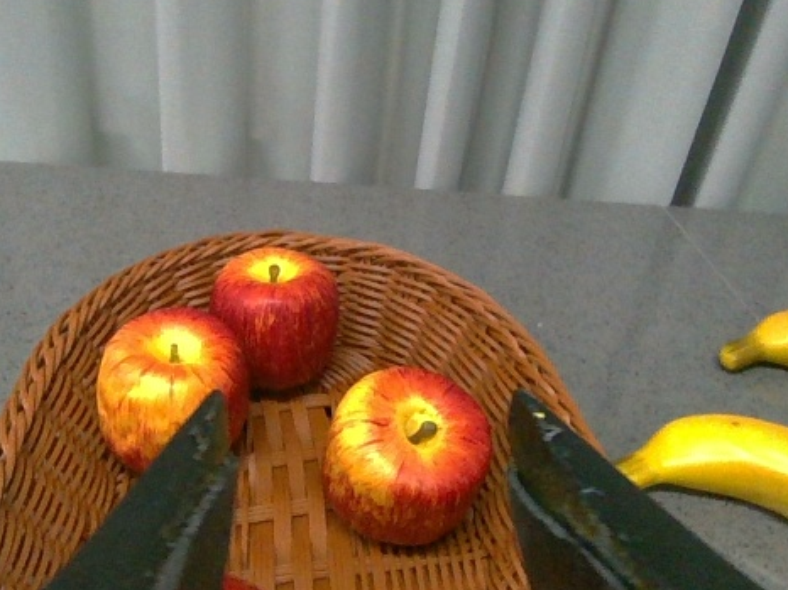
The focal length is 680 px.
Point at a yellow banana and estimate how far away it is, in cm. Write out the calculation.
Pixel: (775, 467)
Opposite edges: (730, 495), (754, 418)
Apparent size = √((754 - 730)² + (495 - 418)²) = 81 px
Physical size ≈ 4.0 cm
Distance from the camera = focal length · physical size / apparent size = 680 · 4.0 / 81 = 33.6 cm
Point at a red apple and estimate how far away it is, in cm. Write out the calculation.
Pixel: (274, 295)
Opposite edges: (249, 252), (317, 374)
Apparent size = √((317 - 249)² + (374 - 252)²) = 140 px
Physical size ≈ 7.4 cm
Distance from the camera = focal length · physical size / apparent size = 680 · 7.4 / 140 = 35.9 cm
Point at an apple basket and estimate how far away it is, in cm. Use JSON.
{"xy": [46, 480], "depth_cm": 27.3}
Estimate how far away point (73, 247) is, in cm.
51.4
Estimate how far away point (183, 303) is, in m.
0.385
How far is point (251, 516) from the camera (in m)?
0.300
